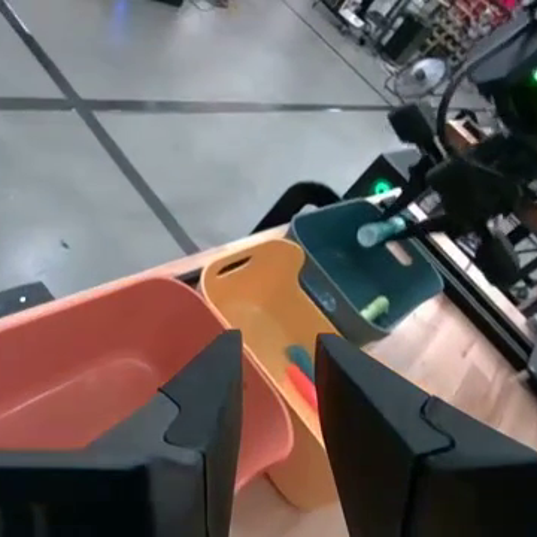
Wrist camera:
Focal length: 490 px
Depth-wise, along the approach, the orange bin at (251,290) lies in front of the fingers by 32.9 cm.
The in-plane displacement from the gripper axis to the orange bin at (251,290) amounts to 0.4 cm left and 11.6 cm down.
